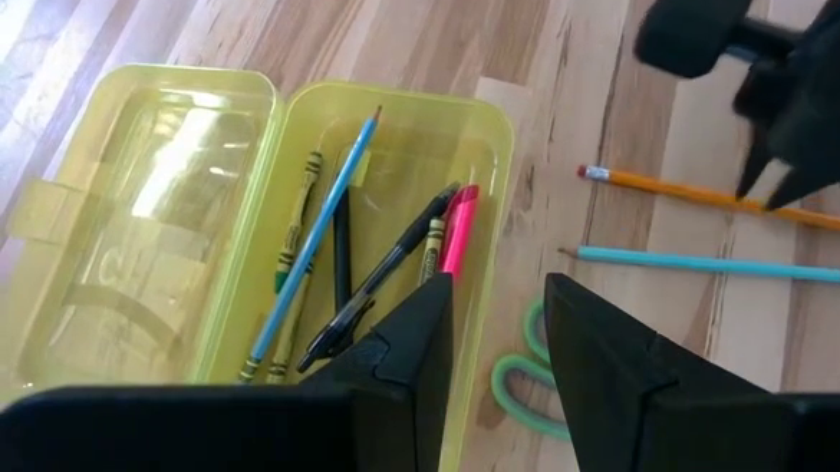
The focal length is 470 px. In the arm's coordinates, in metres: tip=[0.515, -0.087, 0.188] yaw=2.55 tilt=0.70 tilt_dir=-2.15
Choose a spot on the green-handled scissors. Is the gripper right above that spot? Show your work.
Green-handled scissors: at (511, 363)
Spot straight below the gripper: (484, 354)
Gap right in the image ≈ 0.016 m
Gap up in the image ≈ -0.005 m
Image right, in the arm's axes = (cos(yaw), sin(yaw)) = (cos(2.55), sin(2.55)) = (-0.830, 0.558)
Image up, in the arm's axes = (-sin(yaw), cos(yaw)) = (-0.558, -0.830)
Move = gap right × image right + gap up × image up = 0.016 × (-0.830, 0.558) + (-0.005) × (-0.558, -0.830) = (-0.010, 0.013) m
Goal = tip + move = (0.515, -0.087) + (-0.010, 0.013) = (0.505, -0.074) m
Length of the move = √((-0.010)² + 0.013²) = 0.016 m
Lined up (within 0.02 m)? 0.016 < 0.02, so yes
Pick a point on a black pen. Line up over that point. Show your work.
Black pen: at (339, 327)
Spot straight below the gripper: (484, 354)
Gap right in the image ≈ -0.083 m
Gap up in the image ≈ 0.014 m
Image right, in the arm's axes = (cos(yaw), sin(yaw)) = (cos(2.55), sin(2.55)) = (-0.830, 0.558)
Image up, in the arm's axes = (-sin(yaw), cos(yaw)) = (-0.558, -0.830)
Move = gap right × image right + gap up × image up = -0.083 × (-0.830, 0.558) + 0.014 × (-0.558, -0.830) = (0.061, -0.058) m
Goal = tip + move = (0.515, -0.087) + (0.061, -0.058) = (0.576, -0.145) m
Length of the move = √(0.061² + (-0.058)²) = 0.084 m
Already lined up (within 0.02 m)? 0.084 ≥ 0.02, so no
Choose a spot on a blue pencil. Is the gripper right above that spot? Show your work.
Blue pencil: at (610, 256)
Spot straight below the gripper: (484, 354)
Gap right in the image ≈ 0.078 m
Gap up in the image ≈ 0.057 m
Image right, in the arm's axes = (cos(yaw), sin(yaw)) = (cos(2.55), sin(2.55)) = (-0.830, 0.558)
Image up, in the arm's axes = (-sin(yaw), cos(yaw)) = (-0.558, -0.830)
Move = gap right × image right + gap up × image up = 0.078 × (-0.830, 0.558) + 0.057 × (-0.558, -0.830) = (-0.097, -0.004) m
Goal = tip + move = (0.515, -0.087) + (-0.097, -0.004) = (0.418, -0.091) m
Length of the move = √((-0.097)² + (-0.004)²) = 0.097 m
Lined up (within 0.02 m)? 0.097 ≥ 0.02, so no
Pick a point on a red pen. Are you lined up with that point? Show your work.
Red pen: at (461, 211)
Spot straight below the gripper: (484, 354)
Gap right in the image ≈ -0.013 m
Gap up in the image ≈ 0.082 m
Image right, in the arm's axes = (cos(yaw), sin(yaw)) = (cos(2.55), sin(2.55)) = (-0.830, 0.558)
Image up, in the arm's axes = (-sin(yaw), cos(yaw)) = (-0.558, -0.830)
Move = gap right × image right + gap up × image up = -0.013 × (-0.830, 0.558) + 0.082 × (-0.558, -0.830) = (-0.035, -0.075) m
Goal = tip + move = (0.515, -0.087) + (-0.035, -0.075) = (0.480, -0.162) m
Length of the move = √((-0.035)² + (-0.075)²) = 0.083 m
Lined up (within 0.02 m)? 0.083 ≥ 0.02, so no
